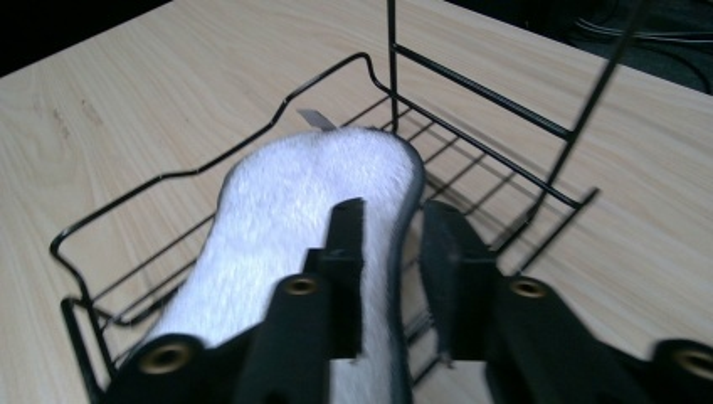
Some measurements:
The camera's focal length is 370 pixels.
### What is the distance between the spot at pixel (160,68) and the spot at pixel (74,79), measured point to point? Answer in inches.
~3.4 inches

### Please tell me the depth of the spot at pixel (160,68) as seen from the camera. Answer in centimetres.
~34.0 centimetres

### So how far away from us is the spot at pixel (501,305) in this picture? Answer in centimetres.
~6.5 centimetres

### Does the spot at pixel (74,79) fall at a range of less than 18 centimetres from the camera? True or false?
False

